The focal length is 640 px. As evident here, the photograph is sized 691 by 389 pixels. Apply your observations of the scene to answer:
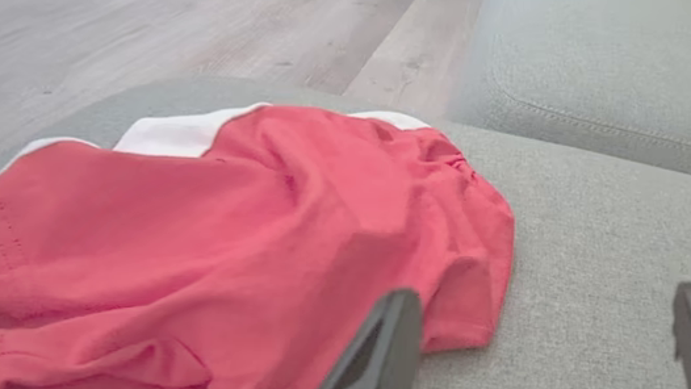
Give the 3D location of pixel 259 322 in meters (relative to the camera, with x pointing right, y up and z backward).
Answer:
(-0.025, -0.040, -0.210)

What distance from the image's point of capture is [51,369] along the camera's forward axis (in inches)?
8.24

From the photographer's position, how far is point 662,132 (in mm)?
590

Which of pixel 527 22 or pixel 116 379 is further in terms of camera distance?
pixel 527 22

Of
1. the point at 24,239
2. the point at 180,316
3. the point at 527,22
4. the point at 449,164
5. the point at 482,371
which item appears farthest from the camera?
the point at 527,22

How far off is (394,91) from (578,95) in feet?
2.760

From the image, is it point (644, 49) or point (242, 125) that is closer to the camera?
point (242, 125)

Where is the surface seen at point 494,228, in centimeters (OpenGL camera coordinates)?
(6.8, -1.5, -29.5)

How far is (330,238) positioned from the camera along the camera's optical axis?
229 mm

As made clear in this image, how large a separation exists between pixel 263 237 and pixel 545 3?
2.513 ft

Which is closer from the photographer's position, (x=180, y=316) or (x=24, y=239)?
(x=180, y=316)

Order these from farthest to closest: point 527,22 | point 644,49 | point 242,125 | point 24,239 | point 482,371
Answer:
point 527,22 > point 644,49 > point 242,125 > point 24,239 > point 482,371

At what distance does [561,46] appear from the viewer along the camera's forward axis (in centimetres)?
70.8

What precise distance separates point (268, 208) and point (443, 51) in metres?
1.536

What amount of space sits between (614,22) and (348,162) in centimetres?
64.9

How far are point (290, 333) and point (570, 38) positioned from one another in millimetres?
631

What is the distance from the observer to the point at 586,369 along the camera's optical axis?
242mm

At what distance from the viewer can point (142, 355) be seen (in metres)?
0.219

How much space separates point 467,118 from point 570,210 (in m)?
0.348

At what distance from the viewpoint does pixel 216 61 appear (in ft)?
4.812

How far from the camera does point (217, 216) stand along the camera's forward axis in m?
0.270

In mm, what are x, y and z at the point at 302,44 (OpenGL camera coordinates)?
(-88, 349, -1625)

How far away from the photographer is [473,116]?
67.4 cm
